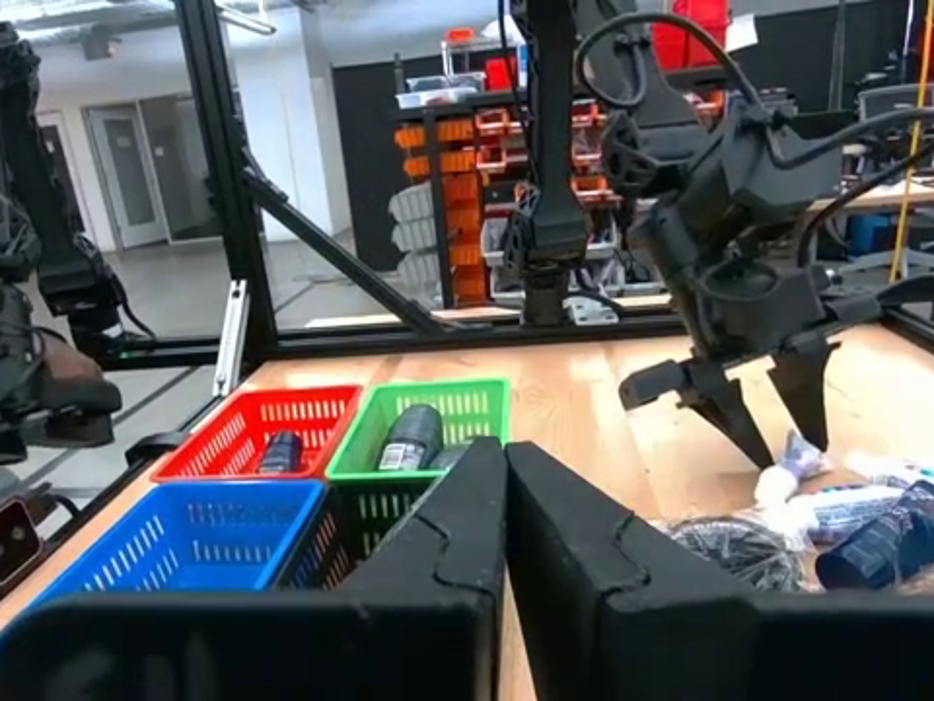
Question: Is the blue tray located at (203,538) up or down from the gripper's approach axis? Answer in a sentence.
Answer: For pointing at the blue tray located at (203,538), the required vertical shift in the gripper's frame is down.

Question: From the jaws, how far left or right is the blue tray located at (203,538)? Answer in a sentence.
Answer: The left-right offset of the blue tray located at (203,538) with respect to the end effector is 16.3 cm left.

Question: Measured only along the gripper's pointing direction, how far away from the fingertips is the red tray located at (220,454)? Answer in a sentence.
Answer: The forward distance from the fingertips along the gripper's axis to the red tray located at (220,454) is 33.9 cm.

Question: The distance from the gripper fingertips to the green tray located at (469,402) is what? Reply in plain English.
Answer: Straight-line range from the fingertips to the green tray located at (469,402): 40.7 cm.

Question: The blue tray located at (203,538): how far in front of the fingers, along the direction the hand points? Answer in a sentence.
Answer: The gripper's remaining advance to be level with the blue tray located at (203,538) is 23.9 cm.

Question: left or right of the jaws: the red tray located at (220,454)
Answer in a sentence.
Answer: The side of the gripper that the red tray located at (220,454) is on is the left.

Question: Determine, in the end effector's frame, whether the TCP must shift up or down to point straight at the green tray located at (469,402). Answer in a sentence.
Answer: For pointing at the green tray located at (469,402), the required vertical shift in the gripper frame is down.

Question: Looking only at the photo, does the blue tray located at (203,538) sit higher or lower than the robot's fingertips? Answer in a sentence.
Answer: In the photo, the blue tray located at (203,538) appears lower than the robot's fingertips.

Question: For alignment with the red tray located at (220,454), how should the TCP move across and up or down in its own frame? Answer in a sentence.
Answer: To line the gripper up with the red tray located at (220,454) in its own frame, it should move 18.3 cm left and 19.4 cm down.

